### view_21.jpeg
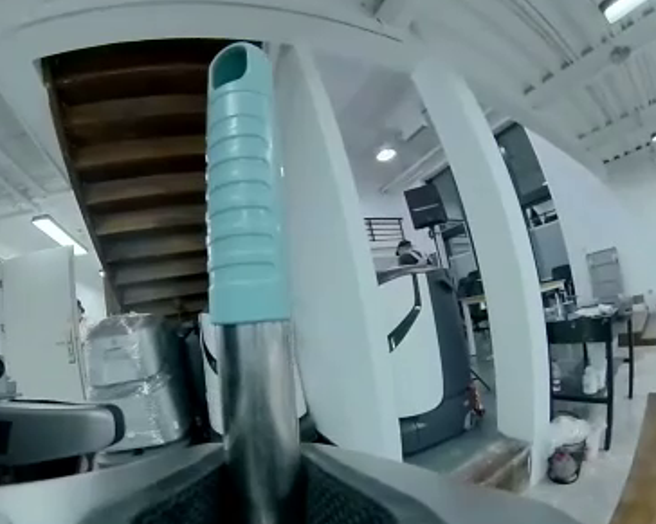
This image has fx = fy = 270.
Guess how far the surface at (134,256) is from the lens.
around 1.9 meters
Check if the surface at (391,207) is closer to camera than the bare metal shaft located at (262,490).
no
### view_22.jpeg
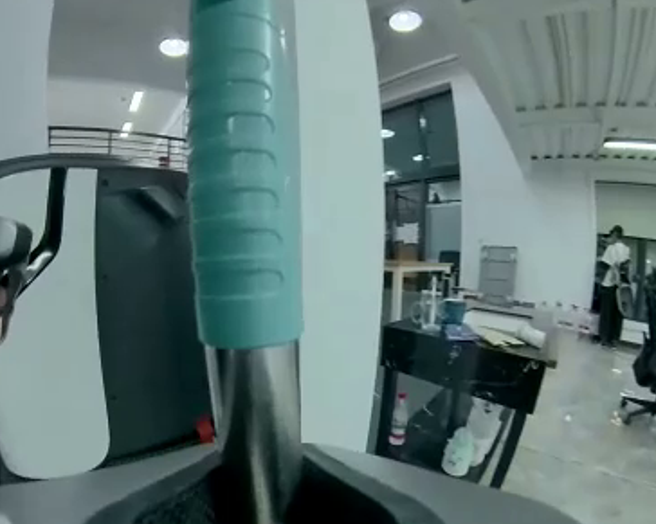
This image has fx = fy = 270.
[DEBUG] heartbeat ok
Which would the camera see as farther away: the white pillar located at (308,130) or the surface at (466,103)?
the surface at (466,103)
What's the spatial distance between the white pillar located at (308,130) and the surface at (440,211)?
around 6.2 meters
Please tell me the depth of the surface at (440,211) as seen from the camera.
around 5.9 meters
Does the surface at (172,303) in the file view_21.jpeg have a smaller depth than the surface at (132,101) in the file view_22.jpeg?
yes
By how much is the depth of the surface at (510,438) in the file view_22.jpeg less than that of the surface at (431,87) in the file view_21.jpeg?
1.0 meters
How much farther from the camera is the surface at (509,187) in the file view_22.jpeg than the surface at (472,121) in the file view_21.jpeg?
3.2 meters
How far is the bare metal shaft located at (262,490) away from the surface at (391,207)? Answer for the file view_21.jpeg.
around 9.3 meters
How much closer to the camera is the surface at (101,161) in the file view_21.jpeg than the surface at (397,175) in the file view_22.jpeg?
5.3 meters
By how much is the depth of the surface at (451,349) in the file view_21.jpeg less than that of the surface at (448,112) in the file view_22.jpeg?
4.2 meters
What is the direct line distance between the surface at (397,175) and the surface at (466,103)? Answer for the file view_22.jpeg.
around 2.2 meters
